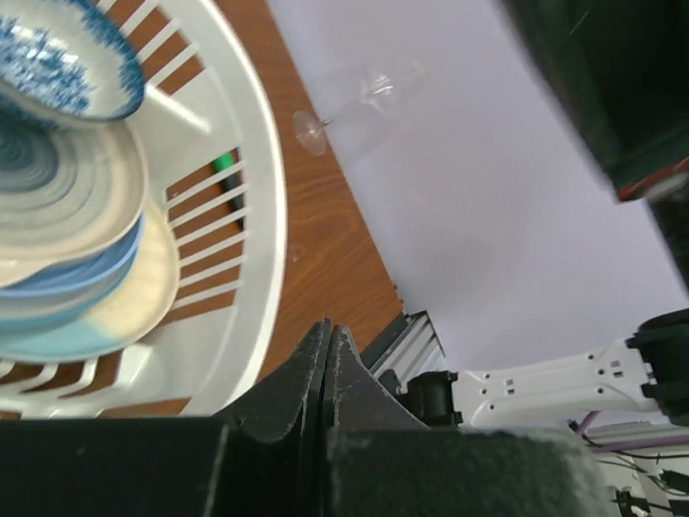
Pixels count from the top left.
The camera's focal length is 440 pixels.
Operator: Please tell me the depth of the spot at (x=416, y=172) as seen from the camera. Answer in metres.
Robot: 0.793
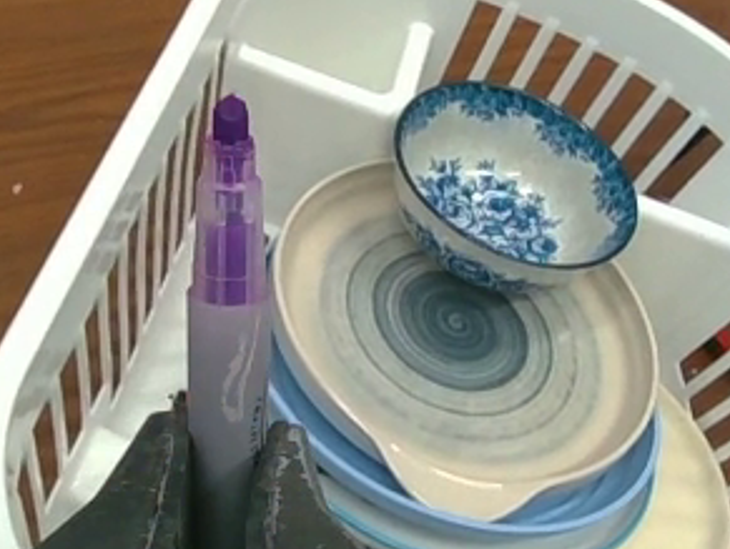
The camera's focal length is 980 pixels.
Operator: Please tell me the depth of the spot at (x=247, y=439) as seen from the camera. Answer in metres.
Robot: 0.130
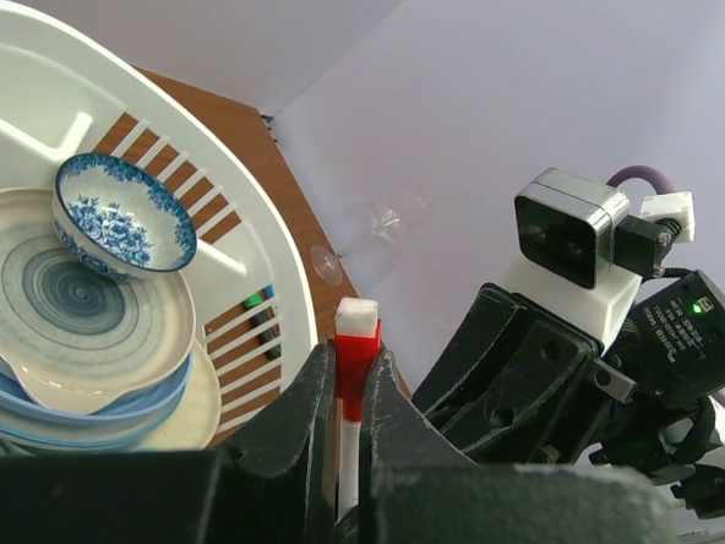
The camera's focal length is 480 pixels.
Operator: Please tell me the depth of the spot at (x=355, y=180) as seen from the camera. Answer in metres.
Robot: 0.951
